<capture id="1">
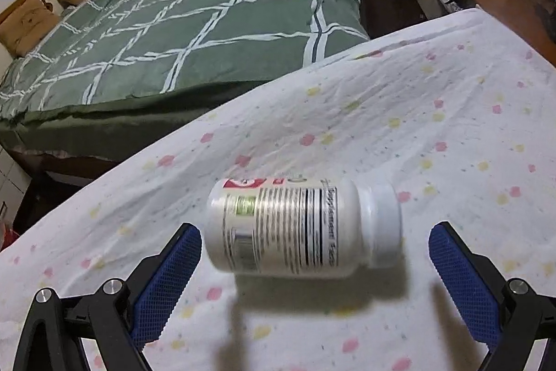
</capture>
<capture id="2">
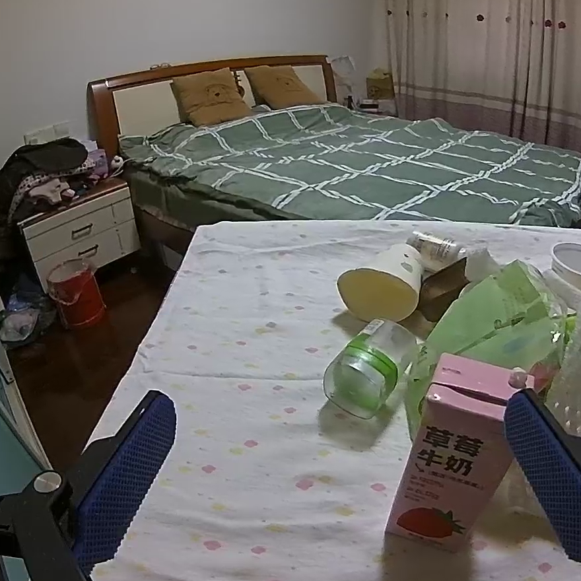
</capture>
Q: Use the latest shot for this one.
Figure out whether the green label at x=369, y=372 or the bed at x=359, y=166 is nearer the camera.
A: Pretty sure it's the green label.
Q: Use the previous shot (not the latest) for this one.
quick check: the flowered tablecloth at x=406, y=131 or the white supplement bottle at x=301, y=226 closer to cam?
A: It's the white supplement bottle.
